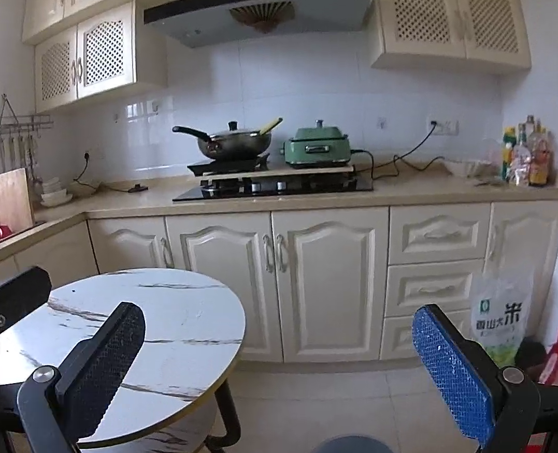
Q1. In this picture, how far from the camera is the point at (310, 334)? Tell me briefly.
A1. I'd say 4.1 ft.

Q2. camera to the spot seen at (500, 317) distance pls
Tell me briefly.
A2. Estimated at 3.4 ft.

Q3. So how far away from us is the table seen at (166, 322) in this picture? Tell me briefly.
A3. Depth: 1.8 ft.

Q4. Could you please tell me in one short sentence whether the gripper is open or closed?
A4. The gripper is open.

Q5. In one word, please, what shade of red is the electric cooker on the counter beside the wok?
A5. Green

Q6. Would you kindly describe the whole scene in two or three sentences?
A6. This is a kitchen with cream cabinets, white wall tiles and a long counter holding a dark wok, a green cooking appliance and a group of bottles on the right. A round table with a white marble-patterned top stands at the left, and a white plastic bag is at the right. The black jaws of a gripper show at both sides of the photo.

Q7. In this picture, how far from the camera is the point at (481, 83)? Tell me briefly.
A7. Somewhere near 4.3 ft.

